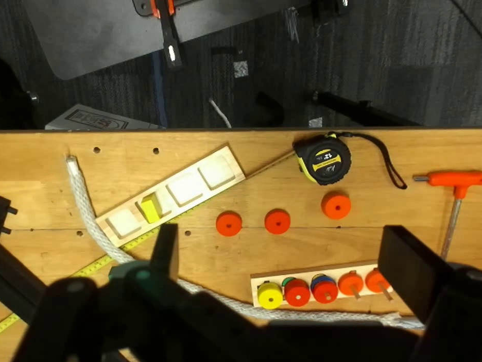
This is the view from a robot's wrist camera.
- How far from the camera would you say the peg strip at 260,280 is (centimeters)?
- It's about 57.5 cm away.
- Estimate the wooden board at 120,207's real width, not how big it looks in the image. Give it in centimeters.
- Close to 5.4 cm.
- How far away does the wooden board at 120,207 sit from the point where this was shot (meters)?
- I'd say 0.530 m.
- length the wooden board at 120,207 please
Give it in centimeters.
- I'd guess 21.9 cm.
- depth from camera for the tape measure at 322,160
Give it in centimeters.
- I'd estimate 47.3 cm.
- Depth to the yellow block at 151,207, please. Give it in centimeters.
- Approximately 52.7 cm.
